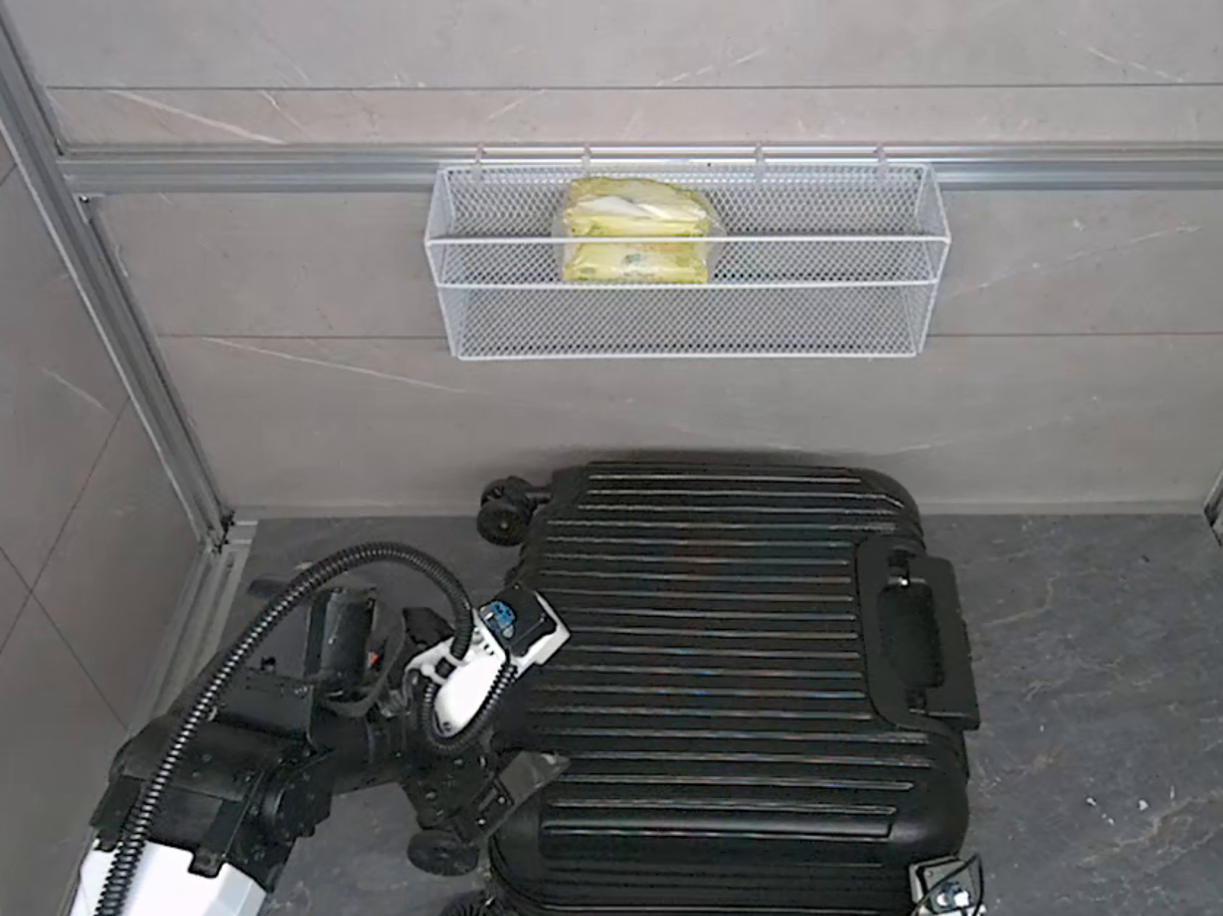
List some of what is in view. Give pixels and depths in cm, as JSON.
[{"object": "white wire mesh basket", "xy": [584, 261], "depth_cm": 88.1}]
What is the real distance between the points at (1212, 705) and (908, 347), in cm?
48.2
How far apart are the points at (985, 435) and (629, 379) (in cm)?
40.6
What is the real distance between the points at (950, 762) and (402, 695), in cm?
42.0
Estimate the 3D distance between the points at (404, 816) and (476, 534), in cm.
40.5
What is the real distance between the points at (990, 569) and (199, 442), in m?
0.90
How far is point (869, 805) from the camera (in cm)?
74.3
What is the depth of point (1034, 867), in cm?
95.6
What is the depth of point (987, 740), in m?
1.04
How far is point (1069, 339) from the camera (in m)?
1.08
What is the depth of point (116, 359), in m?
1.06
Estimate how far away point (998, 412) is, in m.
1.17
